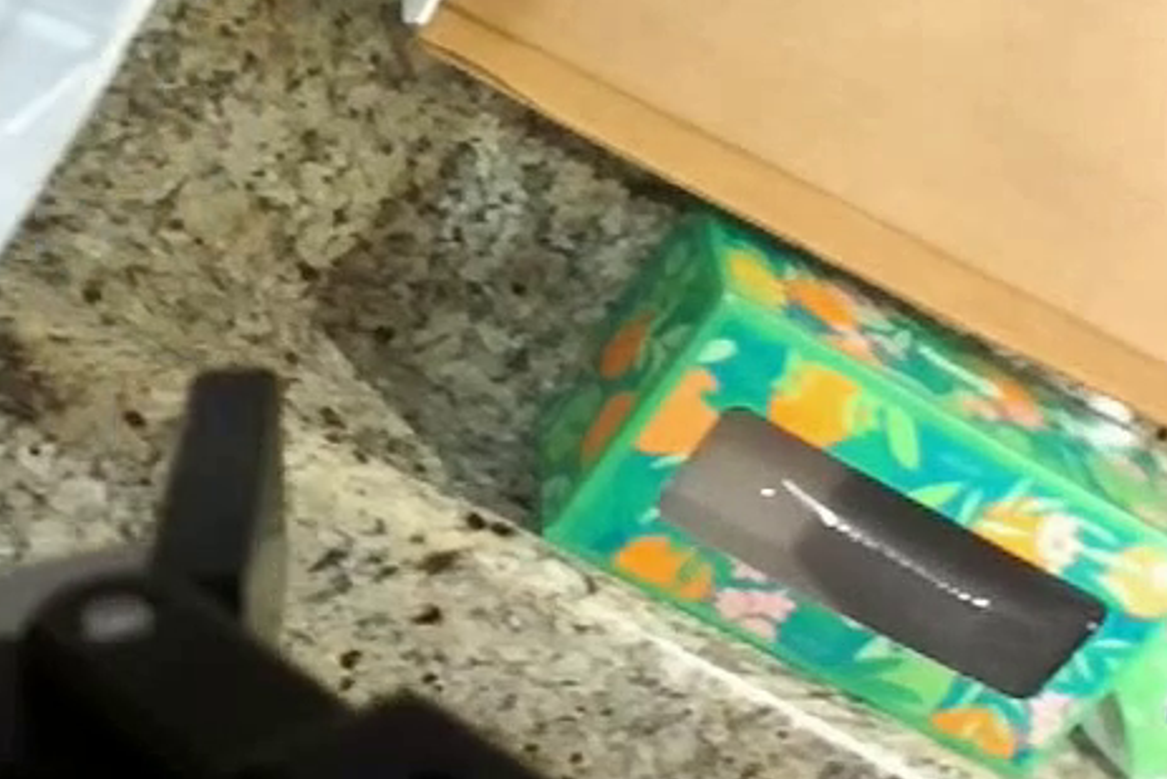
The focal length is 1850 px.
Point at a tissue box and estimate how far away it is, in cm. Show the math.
Location: (825, 477)
Edges: (790, 663), (958, 339)
Size in the image = √((958 - 790)² + (663 - 339)²) = 365 px
Real size ≈ 13.9 cm
Distance = focal length · real size / size in the image = 1850 · 13.9 / 365 = 70.5 cm
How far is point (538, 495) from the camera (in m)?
0.714
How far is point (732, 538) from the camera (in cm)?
68.3
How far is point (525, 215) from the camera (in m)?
0.730
